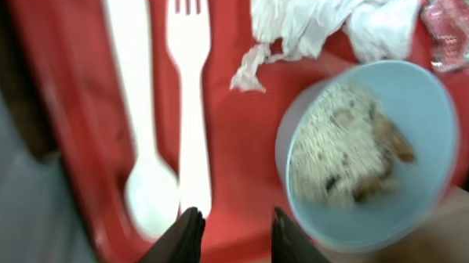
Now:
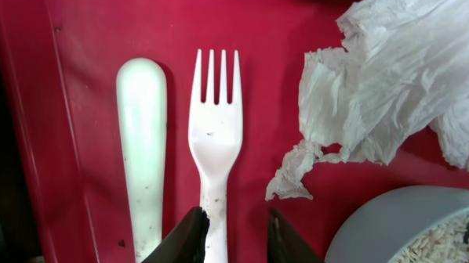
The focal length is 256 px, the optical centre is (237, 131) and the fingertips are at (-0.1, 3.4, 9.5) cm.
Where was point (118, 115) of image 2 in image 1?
[108, 23]
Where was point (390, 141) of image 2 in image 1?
[316, 38]
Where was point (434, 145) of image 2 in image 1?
[349, 47]
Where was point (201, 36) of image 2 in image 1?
out of view
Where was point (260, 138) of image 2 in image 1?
[224, 44]
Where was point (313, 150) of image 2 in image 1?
[263, 49]
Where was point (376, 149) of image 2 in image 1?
[307, 46]
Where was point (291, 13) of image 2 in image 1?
out of view
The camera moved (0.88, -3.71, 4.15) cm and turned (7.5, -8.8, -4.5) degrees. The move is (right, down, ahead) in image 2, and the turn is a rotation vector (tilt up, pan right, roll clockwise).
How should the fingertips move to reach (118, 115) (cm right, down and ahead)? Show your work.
In image 1: (108, 23)
Lens distortion: small
Without the rotation = (108, 23) rotated by (-7.5, 8.8, 4.5) degrees = (165, 58)
Disparity in y = 58 − 115 = -57 px
Pixels from centre = 58 − 131 = -73 px
Depth = (focal length × move down − pixels from centre × move ahead) ÷ disparity = (256 × (-3.71) − (-73) × 4.15) ÷ (-57) = (-949.76 − (-302.95)) ÷ (-57) = -646.81 ÷ (-57) = 11.3 cm
Right of the camera = (x − centre x) × depth ÷ focal length = (118 − 237) × 11.3 ÷ 256 = -5.3 cm
Down from the camera = (y − centre y) × depth ÷ focal length = (115 − 131) × 11.3 ÷ 256 = -0.7 cm
Offset = (right, down, depth) − fingertips = (-5.3, -0.7, 11.3) − (-0.1, 3.4, 9.5) = (-5.2, -4.1, 1.8) cm
If I closed now, would that point be between the fingertips? no
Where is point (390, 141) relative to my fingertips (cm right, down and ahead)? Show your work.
In image 1: (316, 38)
Lens distortion: small
Without the rotation = (316, 38) rotated by (-7.5, 8.8, 4.5) degrees = (364, 78)
Disparity in y = 78 − 141 = -63 px
Pixels from centre = 78 − 131 = -53 px
Depth = (focal length × move down − pixels from centre × move ahead) ÷ disparity = (256 × (-3.71) − (-53) × 4.15) ÷ (-63) = (-949.76 − (-219.95)) ÷ (-63) = -729.81 ÷ (-63) = 11.6 cm
Right of the camera = (x − centre x) × depth ÷ focal length = (390 − 237) × 11.6 ÷ 256 = 6.9 cm
Down from the camera = (y − centre y) × depth ÷ focal length = (141 − 131) × 11.6 ÷ 256 = 0.5 cm
Offset = (right, down, depth) − fingertips = (6.9, 0.5, 11.6) − (-0.1, 3.4, 9.5) = (7.0, -2.9, 2.1) cm
If I closed now, would that point be between the fingertips? no
